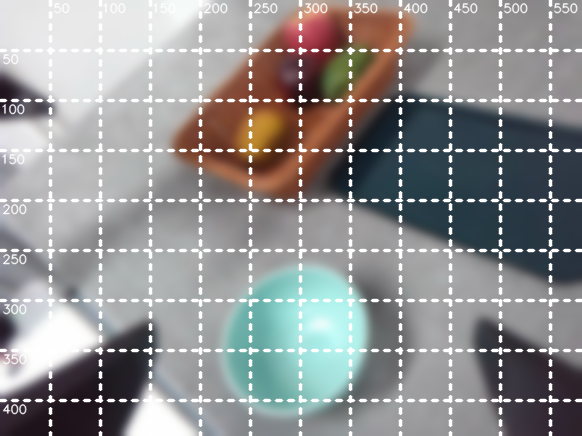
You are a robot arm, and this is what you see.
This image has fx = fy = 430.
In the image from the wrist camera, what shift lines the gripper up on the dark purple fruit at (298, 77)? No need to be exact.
Left by 2 cm, then up by 5 cm.
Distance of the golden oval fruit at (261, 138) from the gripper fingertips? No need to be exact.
Roughly 39 cm.
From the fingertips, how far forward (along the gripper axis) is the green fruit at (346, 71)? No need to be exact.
Roughly 43 cm.
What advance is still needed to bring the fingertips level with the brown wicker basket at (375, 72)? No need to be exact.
Roughly 40 cm.
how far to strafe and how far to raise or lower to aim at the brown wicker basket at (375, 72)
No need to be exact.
Right by 7 cm, then up by 6 cm.
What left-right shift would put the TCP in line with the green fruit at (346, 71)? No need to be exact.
Right by 4 cm.
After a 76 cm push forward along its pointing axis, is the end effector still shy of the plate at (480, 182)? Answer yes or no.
No.
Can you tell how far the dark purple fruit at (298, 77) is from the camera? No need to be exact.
Roughly 52 cm.
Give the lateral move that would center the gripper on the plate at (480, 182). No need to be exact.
Right by 16 cm.
